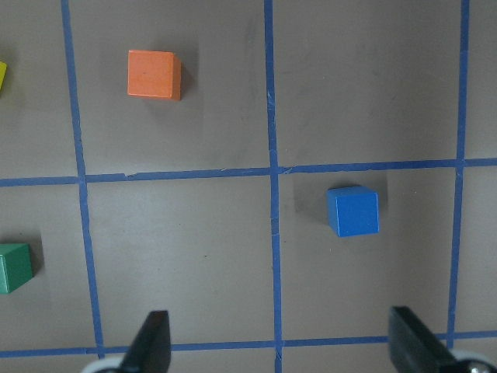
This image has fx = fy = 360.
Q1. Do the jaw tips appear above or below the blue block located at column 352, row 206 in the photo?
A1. below

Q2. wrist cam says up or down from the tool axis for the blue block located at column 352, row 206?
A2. up

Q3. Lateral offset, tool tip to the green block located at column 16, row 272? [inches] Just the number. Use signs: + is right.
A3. -12.0

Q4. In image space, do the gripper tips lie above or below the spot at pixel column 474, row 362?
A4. above

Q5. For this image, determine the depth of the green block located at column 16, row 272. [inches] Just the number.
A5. 17.6

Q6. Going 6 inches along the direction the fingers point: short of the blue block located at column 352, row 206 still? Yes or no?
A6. yes

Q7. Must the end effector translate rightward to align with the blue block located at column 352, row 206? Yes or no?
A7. yes

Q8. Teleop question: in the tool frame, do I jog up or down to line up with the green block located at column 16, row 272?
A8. down

